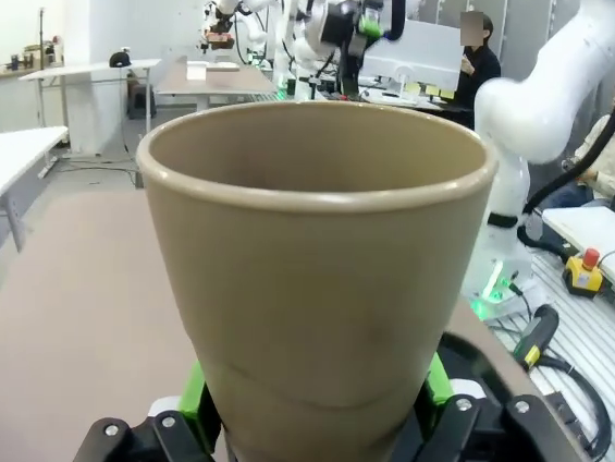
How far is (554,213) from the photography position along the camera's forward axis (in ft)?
3.06

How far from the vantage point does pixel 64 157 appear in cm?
311.9

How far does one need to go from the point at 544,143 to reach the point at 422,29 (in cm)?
164.1

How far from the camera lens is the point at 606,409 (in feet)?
1.47

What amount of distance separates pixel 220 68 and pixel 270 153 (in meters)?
2.41

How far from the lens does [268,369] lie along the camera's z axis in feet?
0.25

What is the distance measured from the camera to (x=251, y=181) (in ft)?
0.38

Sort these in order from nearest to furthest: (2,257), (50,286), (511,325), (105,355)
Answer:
(105,355), (50,286), (511,325), (2,257)

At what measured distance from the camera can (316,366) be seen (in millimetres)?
73

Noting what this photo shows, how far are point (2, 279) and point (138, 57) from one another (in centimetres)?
339.8

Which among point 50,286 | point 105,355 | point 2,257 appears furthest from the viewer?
point 2,257

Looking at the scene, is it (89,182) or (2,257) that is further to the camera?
(89,182)

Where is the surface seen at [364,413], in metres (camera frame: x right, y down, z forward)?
(0.013, 0.043, 0.085)

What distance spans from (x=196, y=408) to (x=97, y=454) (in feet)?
0.10

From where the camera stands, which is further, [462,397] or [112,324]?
[112,324]

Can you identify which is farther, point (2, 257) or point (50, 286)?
point (2, 257)

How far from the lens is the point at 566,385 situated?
513 millimetres

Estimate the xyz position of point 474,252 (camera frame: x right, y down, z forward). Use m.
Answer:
(0.301, 0.039, 0.671)

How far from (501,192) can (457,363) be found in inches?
14.19

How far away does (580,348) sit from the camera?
0.58 metres

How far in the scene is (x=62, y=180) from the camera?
277.3 cm

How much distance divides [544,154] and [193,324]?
60.0 centimetres

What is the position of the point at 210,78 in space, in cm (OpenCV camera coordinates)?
(-52.9, -81.8, 198.7)
